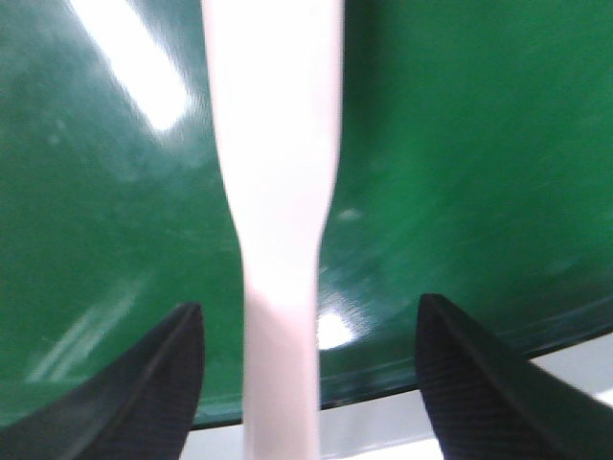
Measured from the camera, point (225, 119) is 13 cm away.
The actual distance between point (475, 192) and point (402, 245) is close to 4 cm.
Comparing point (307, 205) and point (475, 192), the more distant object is point (475, 192).
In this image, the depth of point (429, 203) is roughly 22 cm.
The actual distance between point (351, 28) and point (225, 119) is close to 9 cm.
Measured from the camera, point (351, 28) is 19 cm away.
